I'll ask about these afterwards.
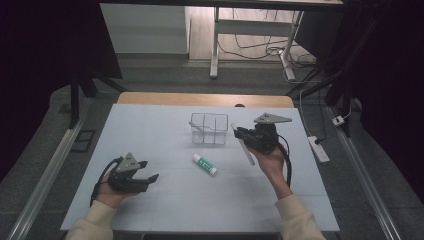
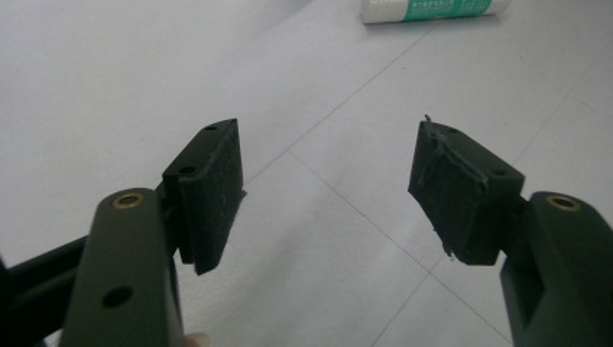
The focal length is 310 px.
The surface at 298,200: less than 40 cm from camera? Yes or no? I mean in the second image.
Yes
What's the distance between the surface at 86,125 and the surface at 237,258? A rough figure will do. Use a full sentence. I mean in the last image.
A straight line from the surface at 86,125 to the surface at 237,258 would be 12 cm long.
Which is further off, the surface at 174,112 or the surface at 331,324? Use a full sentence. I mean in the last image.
Looking at the surface at 174,112 and the surface at 331,324, the one further back is the surface at 174,112.
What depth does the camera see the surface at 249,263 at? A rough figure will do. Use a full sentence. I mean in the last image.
The range from the camera to the surface at 249,263 is 14 cm.
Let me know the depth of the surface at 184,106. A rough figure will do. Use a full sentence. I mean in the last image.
From where the picture was taken, the surface at 184,106 is about 19 cm away.
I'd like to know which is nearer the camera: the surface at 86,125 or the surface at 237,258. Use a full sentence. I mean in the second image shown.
Between the surface at 86,125 and the surface at 237,258, the one that comes first in depth is the surface at 237,258.
